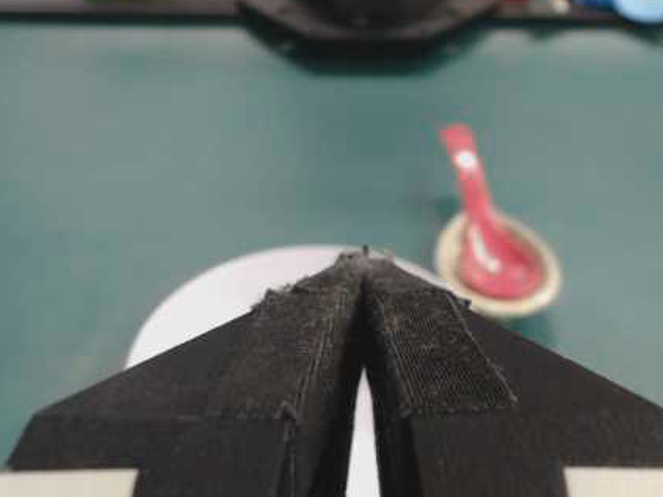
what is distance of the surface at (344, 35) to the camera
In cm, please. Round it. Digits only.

80

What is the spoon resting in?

The spoon is resting in a small round dish with a pale rim.

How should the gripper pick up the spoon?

Grasp it by its raised handle.

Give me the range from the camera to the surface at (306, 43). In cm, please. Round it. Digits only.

81

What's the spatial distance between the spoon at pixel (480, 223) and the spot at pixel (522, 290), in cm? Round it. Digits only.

5

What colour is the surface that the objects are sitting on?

The surface is a dark bluish green.

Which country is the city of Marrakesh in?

Marrakesh is in Morocco.

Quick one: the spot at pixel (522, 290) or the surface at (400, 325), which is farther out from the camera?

spot at pixel (522, 290)

